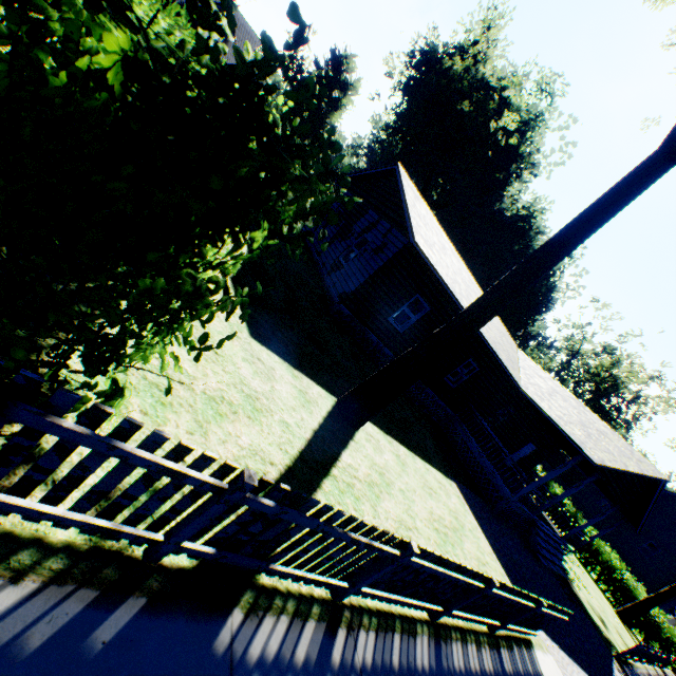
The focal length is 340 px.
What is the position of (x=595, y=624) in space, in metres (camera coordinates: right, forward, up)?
(12.01, 15.78, -13.39)

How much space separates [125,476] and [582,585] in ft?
91.4

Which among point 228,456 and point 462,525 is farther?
point 462,525

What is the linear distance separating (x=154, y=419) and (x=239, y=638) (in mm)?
2324

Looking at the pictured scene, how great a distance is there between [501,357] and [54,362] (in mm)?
15596

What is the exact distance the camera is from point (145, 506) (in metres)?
2.60

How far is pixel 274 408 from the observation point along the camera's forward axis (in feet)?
20.4

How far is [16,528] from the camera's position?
2.39m

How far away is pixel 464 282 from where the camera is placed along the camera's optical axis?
16016mm

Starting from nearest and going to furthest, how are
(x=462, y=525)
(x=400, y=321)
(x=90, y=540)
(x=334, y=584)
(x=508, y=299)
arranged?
(x=90, y=540) < (x=334, y=584) < (x=508, y=299) < (x=462, y=525) < (x=400, y=321)

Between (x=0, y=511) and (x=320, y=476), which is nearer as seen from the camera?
(x=0, y=511)

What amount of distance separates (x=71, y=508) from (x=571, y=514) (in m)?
38.6

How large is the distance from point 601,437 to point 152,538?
19.2 metres

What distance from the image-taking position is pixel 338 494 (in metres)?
5.96

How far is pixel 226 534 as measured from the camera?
3.05 m

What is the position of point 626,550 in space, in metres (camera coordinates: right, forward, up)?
(30.18, 35.31, -22.24)

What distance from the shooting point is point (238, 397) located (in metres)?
5.54

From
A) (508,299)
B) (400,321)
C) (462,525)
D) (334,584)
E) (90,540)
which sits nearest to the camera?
(90,540)

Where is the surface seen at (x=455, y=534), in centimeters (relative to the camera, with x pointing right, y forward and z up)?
(321, 922, -537)

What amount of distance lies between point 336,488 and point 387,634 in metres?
2.11

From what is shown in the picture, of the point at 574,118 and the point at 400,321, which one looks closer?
the point at 400,321

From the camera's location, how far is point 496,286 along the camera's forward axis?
25.4ft

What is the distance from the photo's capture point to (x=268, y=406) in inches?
241
